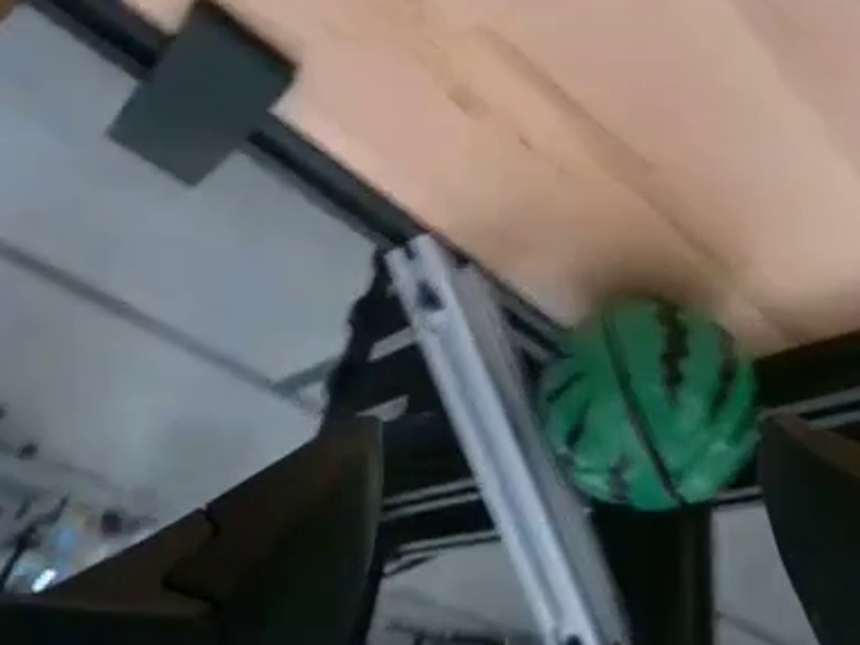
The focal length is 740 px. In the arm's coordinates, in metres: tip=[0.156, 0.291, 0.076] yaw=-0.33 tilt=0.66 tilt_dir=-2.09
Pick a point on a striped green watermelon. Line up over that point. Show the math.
Striped green watermelon: at (648, 404)
Where the gripper would land: (622, 105)
Offset right in the image ≈ 0.018 m
Offset up in the image ≈ -0.072 m
Image right, in the arm's axes = (cos(yaw), sin(yaw)) = (cos(-0.33), sin(-0.33)) = (0.946, -0.324)
Image up, in the arm's axes = (-sin(yaw), cos(yaw)) = (0.324, 0.946)
Move = offset right × image right + offset up × image up = 0.018 × (0.946, -0.324) + (-0.072) × (0.324, 0.946) = (-0.006, -0.074) m
Target = tip + move = (0.156, 0.291) + (-0.006, -0.074) = (0.150, 0.217) m
Length of the move = √((-0.006)² + (-0.074)²) = 0.074 m
Lined up to begin with (within 0.02 m)? 0.074 ≥ 0.02, so no
